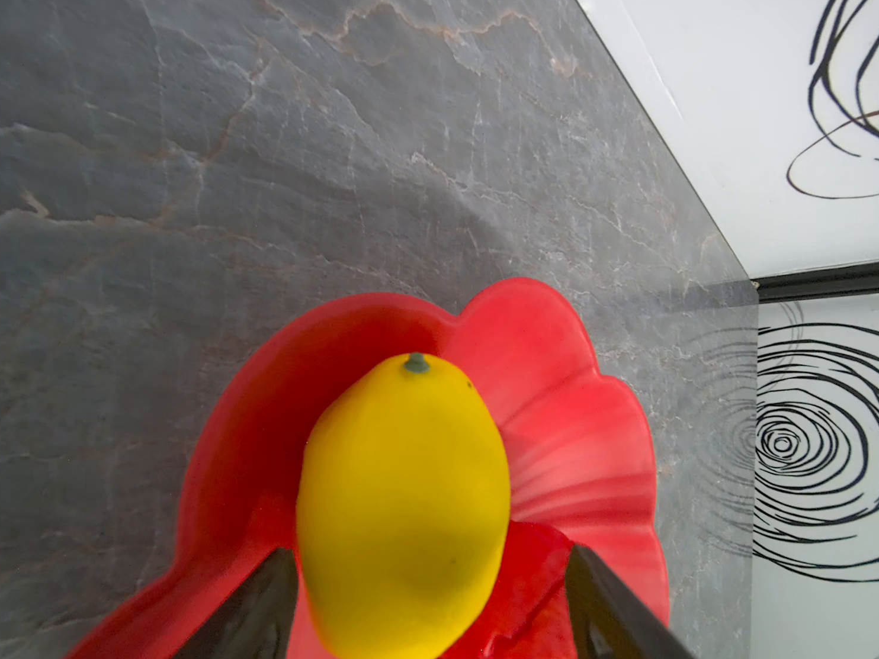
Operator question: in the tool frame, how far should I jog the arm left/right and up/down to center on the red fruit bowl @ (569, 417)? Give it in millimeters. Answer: 67 mm right, 30 mm down
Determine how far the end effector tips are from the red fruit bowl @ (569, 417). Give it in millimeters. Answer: about 119 mm
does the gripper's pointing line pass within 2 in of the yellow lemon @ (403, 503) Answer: yep
